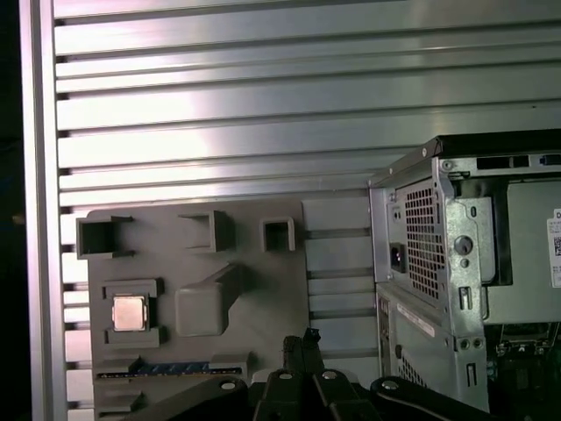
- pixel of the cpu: column 130, row 312
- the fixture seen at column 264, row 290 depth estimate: 344 mm
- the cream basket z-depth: Can't see any cream basket
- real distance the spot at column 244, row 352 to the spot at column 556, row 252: 267 mm
